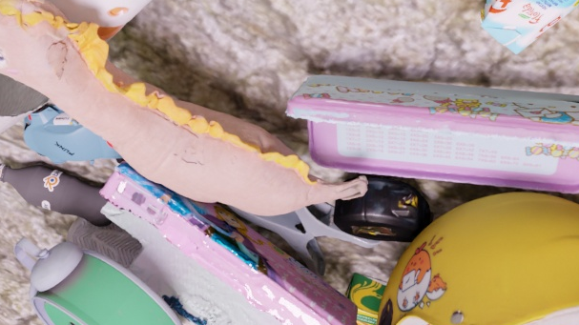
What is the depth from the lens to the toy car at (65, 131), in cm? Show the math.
Edge pixels: (41, 108), (117, 159)
Physical size parallel to the image plane: about 7.6 cm
Size in the image = sqrt((117 - 41)^2 + (159 - 108)^2) = 92 px
Focal length: about 880 px
Depth = focal length * physical size / size in the image = 880 * 7.6 / 92 = 72.7 cm
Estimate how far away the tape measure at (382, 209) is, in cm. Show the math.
Edge pixels: (334, 205), (432, 213)
Physical size parallel to the image plane: about 7.8 cm
Size in the image = sqrt((432 - 334)^2 + (213 - 205)^2) = 98 px
Depth = focal length * physical size / size in the image = 880 * 7.8 / 98 = 70.0 cm
